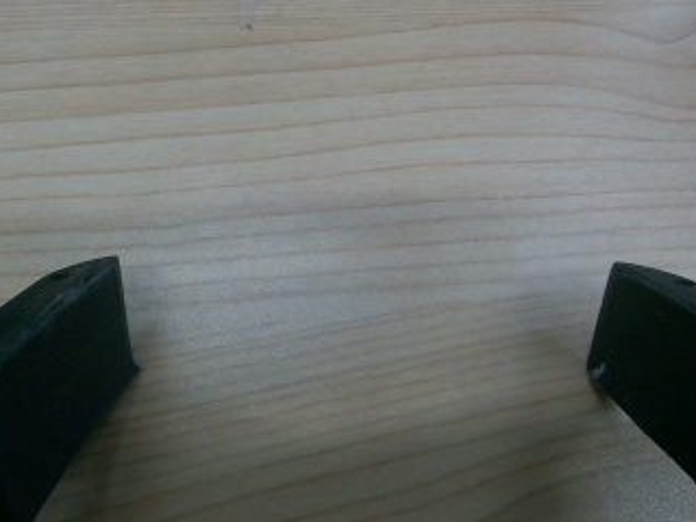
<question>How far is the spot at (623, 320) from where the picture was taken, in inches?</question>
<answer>It's about 3 in away.</answer>
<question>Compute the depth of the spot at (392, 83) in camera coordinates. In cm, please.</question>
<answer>Roughly 13 cm.</answer>
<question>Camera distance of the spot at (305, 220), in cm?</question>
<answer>The spot at (305, 220) sits about 11 cm away.</answer>
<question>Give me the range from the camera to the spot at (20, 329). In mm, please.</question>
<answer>It's 58 mm away.</answer>
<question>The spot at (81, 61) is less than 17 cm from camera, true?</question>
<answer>Yes</answer>
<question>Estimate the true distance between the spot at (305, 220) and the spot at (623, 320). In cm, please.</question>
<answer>Best guess: 6 cm.</answer>
